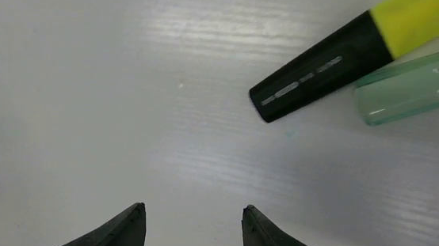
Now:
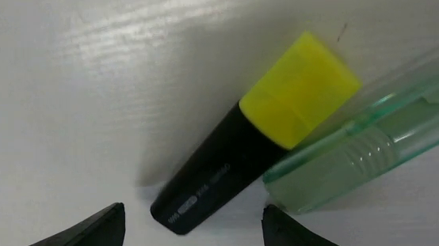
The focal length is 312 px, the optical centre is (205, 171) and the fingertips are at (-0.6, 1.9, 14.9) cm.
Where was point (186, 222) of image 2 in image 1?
[275, 108]
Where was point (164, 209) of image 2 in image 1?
[261, 91]
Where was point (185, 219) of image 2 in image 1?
[277, 104]
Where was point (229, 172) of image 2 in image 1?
[338, 64]
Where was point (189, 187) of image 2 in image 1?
[297, 72]
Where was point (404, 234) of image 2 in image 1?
out of view
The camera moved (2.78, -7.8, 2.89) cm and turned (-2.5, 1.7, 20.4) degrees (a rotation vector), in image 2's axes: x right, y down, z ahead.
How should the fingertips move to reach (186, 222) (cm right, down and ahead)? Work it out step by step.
Match in image 1: (275, 108)
Lens distortion: small
With the camera's turn undone = (275, 108) rotated by (2.5, -1.7, -20.4) degrees = (237, 75)
Shift in y = 75 - 222 = -147 px
Pixels from centre = 75 - 171 = -96 px
Depth = (focal length × move down - pixels from centre × move ahead) / shift = (312 × (-7.8) - (-96) × 2.89) / (-147) = (-2433.6 - (-277.44)) / (-147) = -2156.16 / (-147) = 14.7 cm
Right of the camera = (x - centre x) × depth / focal length = (186 - 205) × 14.7 / 312 = -0.9 cm
Down from the camera = (y - centre y) × depth / focal length = (222 - 171) × 14.7 / 312 = 2.4 cm
Offset = (right, down, depth) - fingertips = (-0.9, 2.4, 14.7) - (-0.6, 1.9, 14.9) = (-0.3, 0.5, -0.2) cm
Between the fingers? yes
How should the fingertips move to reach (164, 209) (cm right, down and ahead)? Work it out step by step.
Match in image 1: (261, 91)
Lens distortion: small
With the camera's turn undone = (261, 91) rotated by (2.5, -1.7, -20.4) degrees = (218, 64)
Shift in y = 64 - 209 = -145 px
Pixels from centre = 64 - 171 = -107 px
Depth = (focal length × move down - pixels from centre × move ahead) / shift = (312 × (-7.8) - (-107) × 2.89) / (-145) = (-2433.6 - (-309.23)) / (-145) = -2124.37 / (-145) = 14.7 cm
Right of the camera = (x - centre x) × depth / focal length = (164 - 205) × 14.7 / 312 = -1.9 cm
Down from the camera = (y - centre y) × depth / focal length = (209 - 171) × 14.7 / 312 = 1.8 cm
Offset = (right, down, depth) - fingertips = (-1.9, 1.8, 14.7) - (-0.6, 1.9, 14.9) = (-1.3, -0.1, -0.2) cm
Between the fingers? yes
